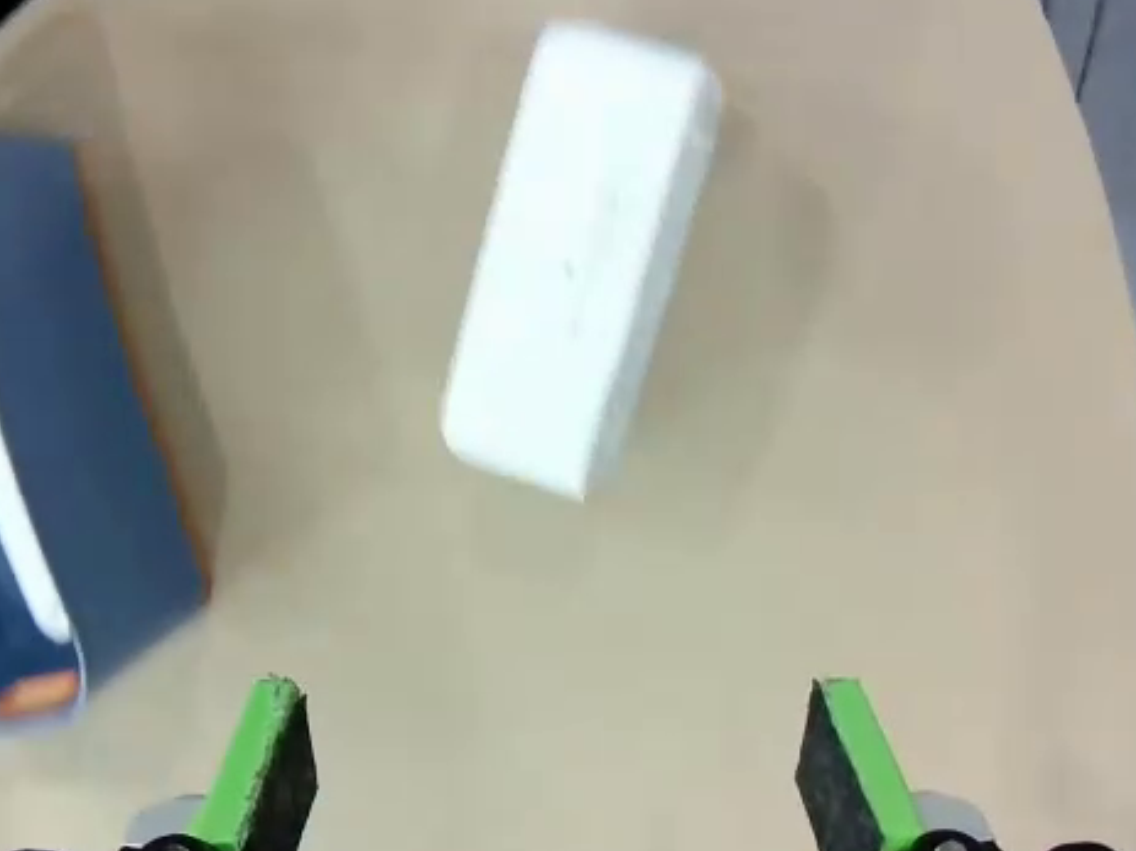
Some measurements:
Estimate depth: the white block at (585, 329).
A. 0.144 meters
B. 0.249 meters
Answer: B
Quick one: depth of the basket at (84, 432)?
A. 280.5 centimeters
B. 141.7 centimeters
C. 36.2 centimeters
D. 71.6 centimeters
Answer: C
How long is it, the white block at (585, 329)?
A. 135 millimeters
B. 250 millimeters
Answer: A
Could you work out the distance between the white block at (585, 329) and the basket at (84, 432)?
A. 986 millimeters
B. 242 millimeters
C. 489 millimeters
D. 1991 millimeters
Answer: B
